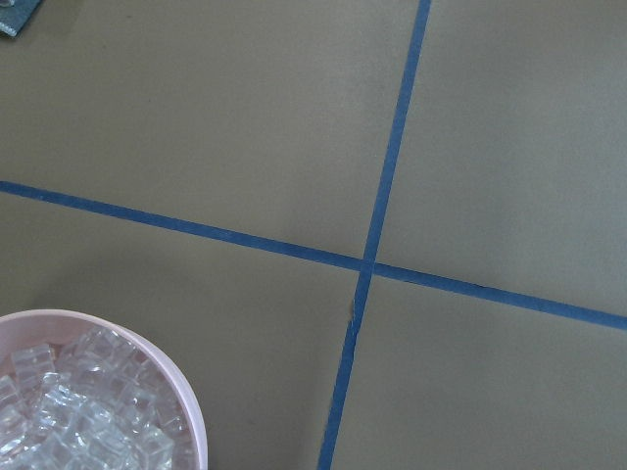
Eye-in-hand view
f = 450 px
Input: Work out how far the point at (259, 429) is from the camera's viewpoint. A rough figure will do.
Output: ~0.35 m
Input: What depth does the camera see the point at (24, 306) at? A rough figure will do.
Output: ~0.38 m
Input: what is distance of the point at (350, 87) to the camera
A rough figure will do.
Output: ~0.39 m
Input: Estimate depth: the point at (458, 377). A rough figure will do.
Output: ~0.35 m
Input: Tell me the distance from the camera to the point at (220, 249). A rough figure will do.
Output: ~0.38 m
